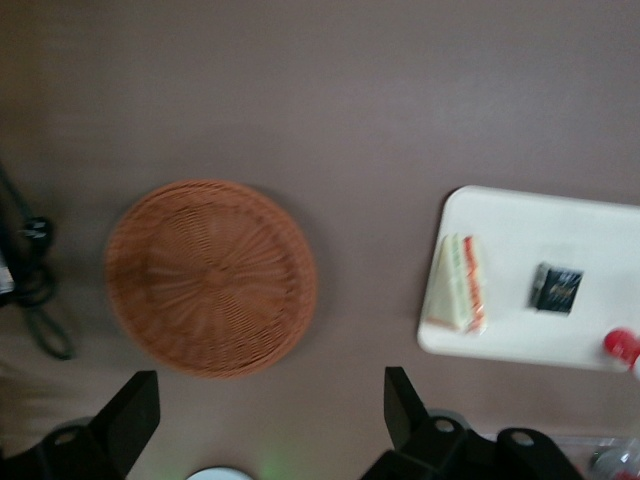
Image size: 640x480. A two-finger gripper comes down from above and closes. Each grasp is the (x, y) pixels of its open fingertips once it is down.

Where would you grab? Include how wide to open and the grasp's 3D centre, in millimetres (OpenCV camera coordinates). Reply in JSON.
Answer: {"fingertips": [[432, 308], [485, 297]], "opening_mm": 84, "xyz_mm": [212, 90, 601]}

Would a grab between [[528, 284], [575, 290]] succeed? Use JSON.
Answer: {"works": true}

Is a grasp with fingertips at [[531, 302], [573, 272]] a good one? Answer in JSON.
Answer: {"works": false, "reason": "too_narrow"}

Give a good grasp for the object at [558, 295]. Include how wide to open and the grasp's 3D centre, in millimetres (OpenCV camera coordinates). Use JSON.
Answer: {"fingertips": [[527, 278], [578, 291]], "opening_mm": 87, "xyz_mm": [358, 62, 598]}

